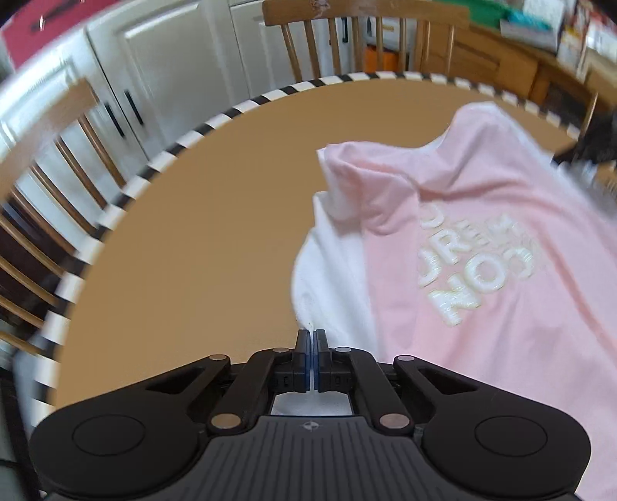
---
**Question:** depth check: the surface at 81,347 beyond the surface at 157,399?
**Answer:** yes

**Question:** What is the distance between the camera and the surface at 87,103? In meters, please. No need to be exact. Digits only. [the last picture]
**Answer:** 0.26

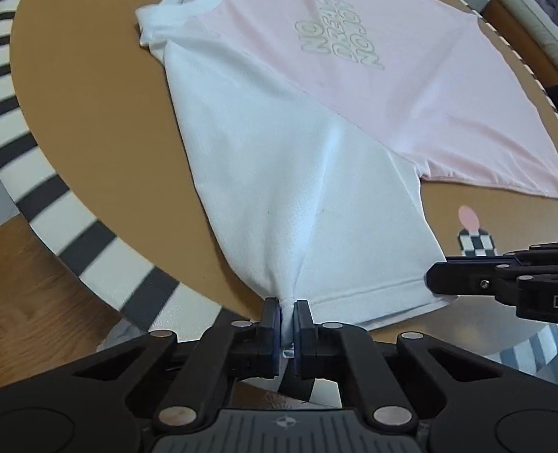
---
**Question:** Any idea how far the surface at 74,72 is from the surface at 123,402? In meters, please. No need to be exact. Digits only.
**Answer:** 0.26

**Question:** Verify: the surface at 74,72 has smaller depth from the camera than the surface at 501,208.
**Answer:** yes

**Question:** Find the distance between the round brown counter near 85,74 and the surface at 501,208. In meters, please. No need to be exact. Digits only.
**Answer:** 0.40

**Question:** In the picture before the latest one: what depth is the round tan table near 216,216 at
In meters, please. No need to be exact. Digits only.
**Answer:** 0.20

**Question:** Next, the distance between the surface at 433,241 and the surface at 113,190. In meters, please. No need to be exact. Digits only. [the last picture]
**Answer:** 0.20

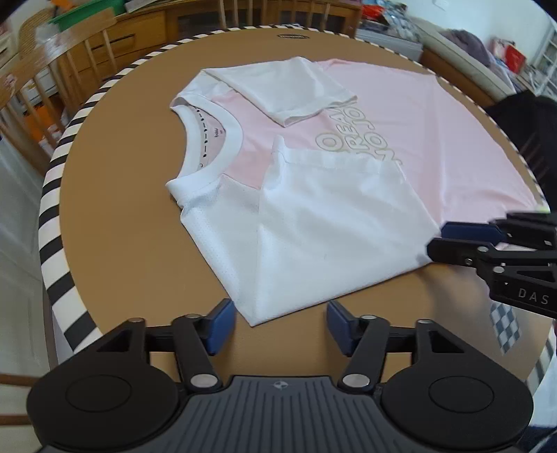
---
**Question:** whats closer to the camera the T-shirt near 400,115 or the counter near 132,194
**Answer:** counter

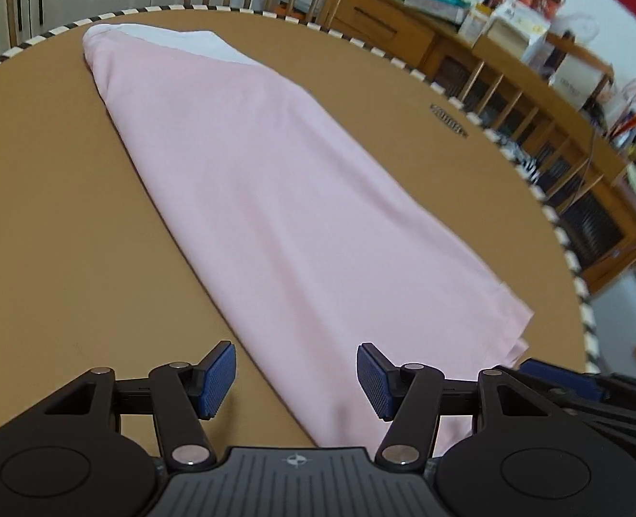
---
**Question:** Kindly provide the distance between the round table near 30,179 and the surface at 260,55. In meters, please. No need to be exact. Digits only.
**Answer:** 0.35

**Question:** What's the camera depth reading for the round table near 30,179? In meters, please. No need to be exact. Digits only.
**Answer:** 0.22

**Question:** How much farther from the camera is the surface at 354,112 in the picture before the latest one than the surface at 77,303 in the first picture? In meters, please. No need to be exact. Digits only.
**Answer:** 0.13

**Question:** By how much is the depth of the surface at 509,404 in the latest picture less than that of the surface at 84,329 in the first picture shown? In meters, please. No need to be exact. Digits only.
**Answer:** 0.08

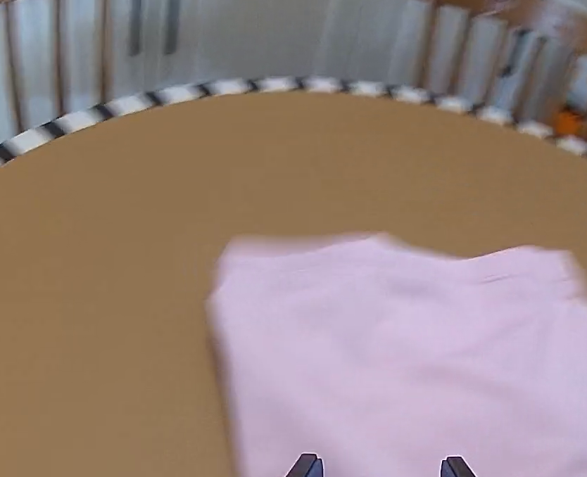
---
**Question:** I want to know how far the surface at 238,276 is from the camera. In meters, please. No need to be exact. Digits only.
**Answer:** 0.23

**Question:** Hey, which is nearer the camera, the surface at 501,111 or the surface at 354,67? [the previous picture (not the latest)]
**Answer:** surface at 354,67

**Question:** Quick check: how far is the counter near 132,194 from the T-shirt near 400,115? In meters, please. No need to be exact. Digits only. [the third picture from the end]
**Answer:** 0.36

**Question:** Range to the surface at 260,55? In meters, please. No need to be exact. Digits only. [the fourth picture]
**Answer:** 0.44

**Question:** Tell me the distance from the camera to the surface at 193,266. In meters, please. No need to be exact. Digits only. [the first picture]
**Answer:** 0.18

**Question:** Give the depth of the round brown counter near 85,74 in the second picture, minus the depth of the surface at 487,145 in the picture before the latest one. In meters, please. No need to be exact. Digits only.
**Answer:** -0.28

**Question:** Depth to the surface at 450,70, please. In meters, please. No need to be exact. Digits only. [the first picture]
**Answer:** 0.66

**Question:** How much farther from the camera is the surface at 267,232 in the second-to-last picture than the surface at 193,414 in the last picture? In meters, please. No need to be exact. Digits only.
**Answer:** 0.08

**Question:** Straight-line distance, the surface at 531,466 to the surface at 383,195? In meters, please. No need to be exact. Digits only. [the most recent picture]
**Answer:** 0.18

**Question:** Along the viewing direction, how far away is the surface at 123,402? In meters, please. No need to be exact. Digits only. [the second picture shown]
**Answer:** 0.06

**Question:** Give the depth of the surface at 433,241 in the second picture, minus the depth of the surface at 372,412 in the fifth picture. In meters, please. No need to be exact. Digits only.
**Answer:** 0.04

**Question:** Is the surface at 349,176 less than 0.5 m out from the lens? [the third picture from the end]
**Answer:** yes

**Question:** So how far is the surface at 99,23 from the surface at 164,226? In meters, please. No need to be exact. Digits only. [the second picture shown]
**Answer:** 0.21

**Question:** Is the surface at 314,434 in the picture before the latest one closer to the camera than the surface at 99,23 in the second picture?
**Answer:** yes

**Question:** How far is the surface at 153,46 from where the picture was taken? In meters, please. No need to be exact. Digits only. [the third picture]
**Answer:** 0.63

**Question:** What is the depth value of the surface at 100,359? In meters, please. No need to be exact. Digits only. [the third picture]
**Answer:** 0.06

